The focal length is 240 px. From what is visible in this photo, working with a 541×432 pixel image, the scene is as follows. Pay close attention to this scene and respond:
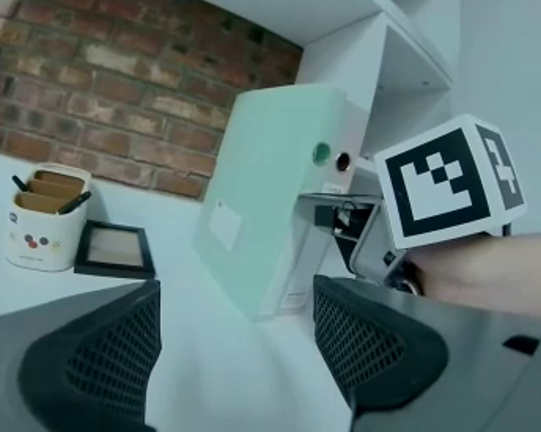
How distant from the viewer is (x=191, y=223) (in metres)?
0.493

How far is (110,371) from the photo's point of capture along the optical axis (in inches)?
2.38

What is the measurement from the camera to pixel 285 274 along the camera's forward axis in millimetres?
327

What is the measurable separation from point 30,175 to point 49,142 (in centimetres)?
18.6

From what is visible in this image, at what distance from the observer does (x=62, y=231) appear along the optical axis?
0.227 meters

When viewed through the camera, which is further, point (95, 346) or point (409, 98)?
point (409, 98)

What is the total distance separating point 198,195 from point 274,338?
370mm

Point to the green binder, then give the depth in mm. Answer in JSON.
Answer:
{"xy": [272, 195], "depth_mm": 323}

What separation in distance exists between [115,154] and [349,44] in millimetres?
524

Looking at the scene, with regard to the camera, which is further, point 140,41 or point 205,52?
point 205,52

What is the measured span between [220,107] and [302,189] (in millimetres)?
342

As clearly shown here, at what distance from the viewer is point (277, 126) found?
1.067ft

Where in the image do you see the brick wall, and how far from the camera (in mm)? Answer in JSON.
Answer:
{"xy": [115, 84], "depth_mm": 381}

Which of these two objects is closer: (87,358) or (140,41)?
(87,358)

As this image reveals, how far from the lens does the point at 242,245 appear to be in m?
0.356

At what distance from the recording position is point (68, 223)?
0.235 m

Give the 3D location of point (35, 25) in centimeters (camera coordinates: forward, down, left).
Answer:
(24.5, -37.8, 48.8)

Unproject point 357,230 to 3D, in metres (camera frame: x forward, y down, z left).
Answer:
(0.193, 0.013, -0.070)

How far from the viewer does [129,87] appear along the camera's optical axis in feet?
1.304
